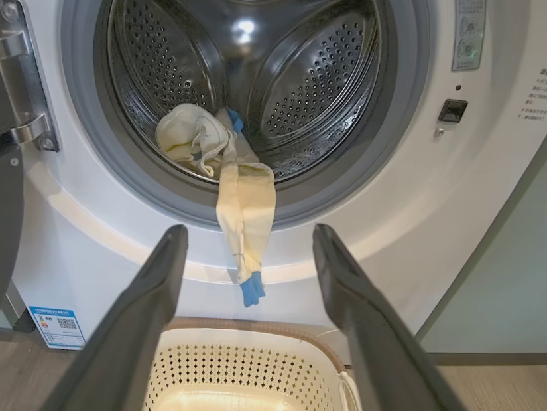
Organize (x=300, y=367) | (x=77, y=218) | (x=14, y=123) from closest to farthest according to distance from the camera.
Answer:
1. (x=14, y=123)
2. (x=77, y=218)
3. (x=300, y=367)

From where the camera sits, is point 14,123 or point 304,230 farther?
point 304,230

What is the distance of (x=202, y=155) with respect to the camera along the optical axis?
49.1cm

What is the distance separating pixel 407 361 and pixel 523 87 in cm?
32.9

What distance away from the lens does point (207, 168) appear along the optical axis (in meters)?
0.461

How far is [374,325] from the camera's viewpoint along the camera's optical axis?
0.070 meters

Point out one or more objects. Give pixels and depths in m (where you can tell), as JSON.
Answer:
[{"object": "garment", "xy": [243, 213], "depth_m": 0.389}, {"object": "steel drum", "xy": [319, 68]}]

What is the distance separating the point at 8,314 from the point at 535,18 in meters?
0.737

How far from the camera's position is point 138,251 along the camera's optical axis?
1.348 ft

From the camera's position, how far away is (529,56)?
272mm

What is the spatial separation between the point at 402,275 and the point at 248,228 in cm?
21.3

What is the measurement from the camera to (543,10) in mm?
250

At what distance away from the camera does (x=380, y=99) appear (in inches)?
13.01

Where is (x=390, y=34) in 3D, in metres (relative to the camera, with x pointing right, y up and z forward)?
(0.105, 0.154, 0.288)

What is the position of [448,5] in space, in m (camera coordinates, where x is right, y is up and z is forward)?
(0.144, 0.165, 0.262)

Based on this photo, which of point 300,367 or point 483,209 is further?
point 300,367

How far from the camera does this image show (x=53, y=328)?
504 millimetres

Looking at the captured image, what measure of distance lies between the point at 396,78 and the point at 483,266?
291 millimetres
